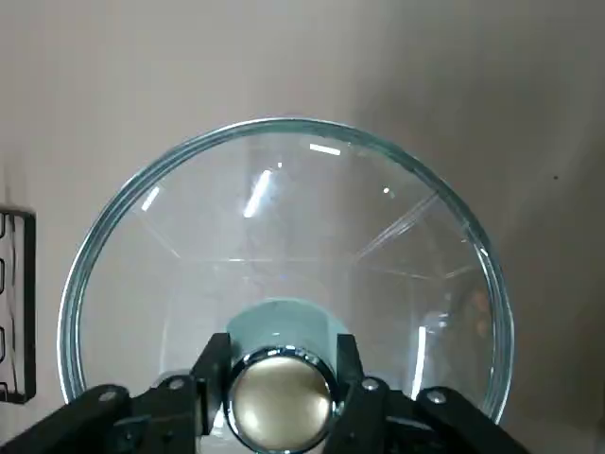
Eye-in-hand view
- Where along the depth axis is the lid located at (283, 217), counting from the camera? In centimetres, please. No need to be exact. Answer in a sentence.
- The camera is separated from the lid located at (283, 217) by 33 cm.
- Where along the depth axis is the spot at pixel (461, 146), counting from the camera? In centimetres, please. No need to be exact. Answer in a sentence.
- The camera is separated from the spot at pixel (461, 146) by 35 cm.
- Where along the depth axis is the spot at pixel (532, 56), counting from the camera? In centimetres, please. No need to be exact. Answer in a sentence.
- The camera is separated from the spot at pixel (532, 56) by 33 cm.
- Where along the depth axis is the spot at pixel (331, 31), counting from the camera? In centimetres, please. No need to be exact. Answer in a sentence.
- The camera is separated from the spot at pixel (331, 31) by 34 cm.
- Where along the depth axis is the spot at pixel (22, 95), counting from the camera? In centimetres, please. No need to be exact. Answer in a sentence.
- The camera is separated from the spot at pixel (22, 95) by 38 cm.
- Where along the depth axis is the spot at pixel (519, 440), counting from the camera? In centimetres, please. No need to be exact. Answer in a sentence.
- The camera is separated from the spot at pixel (519, 440) by 39 cm.
